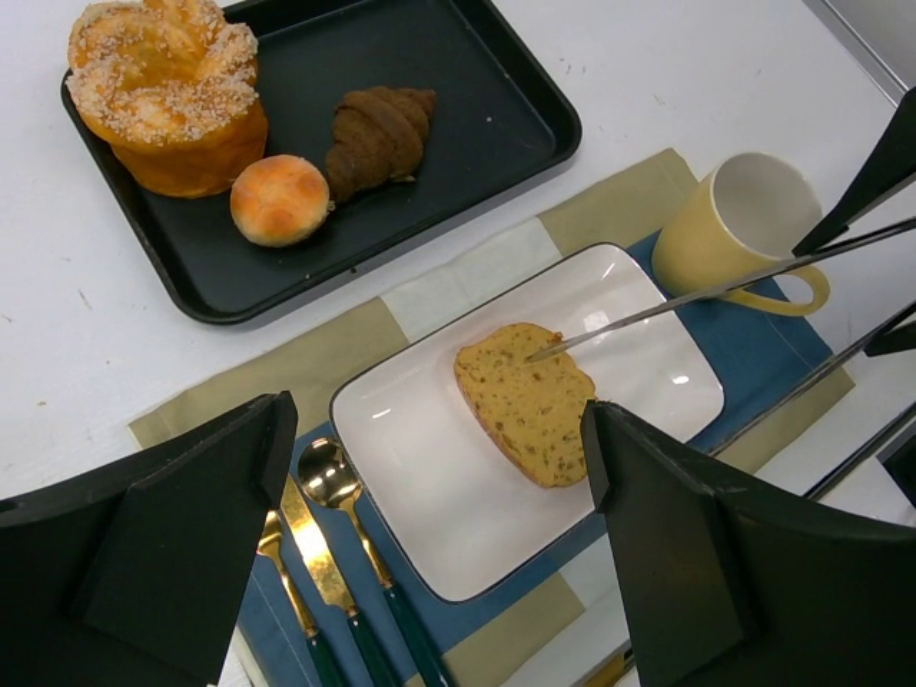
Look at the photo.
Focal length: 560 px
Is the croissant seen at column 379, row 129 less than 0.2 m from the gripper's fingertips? Nope
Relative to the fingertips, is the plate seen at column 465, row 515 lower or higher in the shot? The plate seen at column 465, row 515 is lower in the shot.
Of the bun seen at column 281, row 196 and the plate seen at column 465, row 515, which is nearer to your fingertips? The closer one is the plate.
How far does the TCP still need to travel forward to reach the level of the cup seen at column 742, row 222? I'd say 0.253 m.
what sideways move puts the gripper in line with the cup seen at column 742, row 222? Something like 0.213 m right.
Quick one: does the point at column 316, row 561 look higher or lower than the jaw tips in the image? In the image, the point at column 316, row 561 appears lower than the jaw tips.
